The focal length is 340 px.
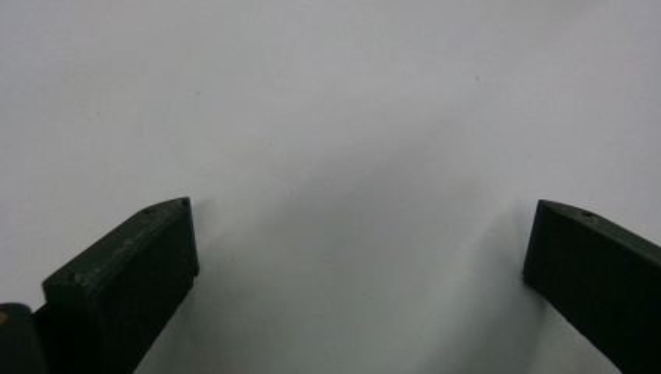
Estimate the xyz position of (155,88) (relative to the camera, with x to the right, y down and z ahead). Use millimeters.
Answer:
(-69, -39, 132)

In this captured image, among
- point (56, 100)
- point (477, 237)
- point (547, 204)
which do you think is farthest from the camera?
point (56, 100)

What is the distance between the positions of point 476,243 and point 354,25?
0.337 ft

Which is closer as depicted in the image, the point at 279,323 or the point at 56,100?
the point at 279,323

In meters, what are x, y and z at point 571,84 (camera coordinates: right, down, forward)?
(0.093, -0.040, 0.130)

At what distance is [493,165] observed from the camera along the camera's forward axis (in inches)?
4.52

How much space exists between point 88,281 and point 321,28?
12.9cm

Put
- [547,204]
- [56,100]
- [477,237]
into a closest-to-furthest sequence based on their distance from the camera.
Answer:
[547,204], [477,237], [56,100]

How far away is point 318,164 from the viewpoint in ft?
0.380

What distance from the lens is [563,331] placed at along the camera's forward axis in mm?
85

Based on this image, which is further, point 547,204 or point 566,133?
point 566,133

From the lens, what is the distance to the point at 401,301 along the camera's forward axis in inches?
3.78

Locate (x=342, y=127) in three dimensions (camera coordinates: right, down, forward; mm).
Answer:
(4, -22, 122)

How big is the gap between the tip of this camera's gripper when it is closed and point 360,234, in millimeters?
11

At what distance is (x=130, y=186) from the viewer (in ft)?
0.371

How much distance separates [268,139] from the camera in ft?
0.395

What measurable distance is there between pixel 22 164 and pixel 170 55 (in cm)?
6.6

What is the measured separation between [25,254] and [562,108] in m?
0.188

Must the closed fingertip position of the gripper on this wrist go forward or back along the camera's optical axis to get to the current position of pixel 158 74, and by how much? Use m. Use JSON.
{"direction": "forward", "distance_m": 0.021}

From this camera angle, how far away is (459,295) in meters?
0.097

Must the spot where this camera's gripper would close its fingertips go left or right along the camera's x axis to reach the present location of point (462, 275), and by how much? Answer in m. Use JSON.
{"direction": "right", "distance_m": 0.029}

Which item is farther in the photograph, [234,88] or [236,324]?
[234,88]

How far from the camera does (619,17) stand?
147 mm

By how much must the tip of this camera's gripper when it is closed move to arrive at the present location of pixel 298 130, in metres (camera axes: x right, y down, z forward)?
(-0.021, -0.028, 0.009)

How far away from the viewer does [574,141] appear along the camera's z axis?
4.68 inches

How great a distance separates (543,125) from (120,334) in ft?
0.455

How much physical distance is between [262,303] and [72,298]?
5.2 centimetres
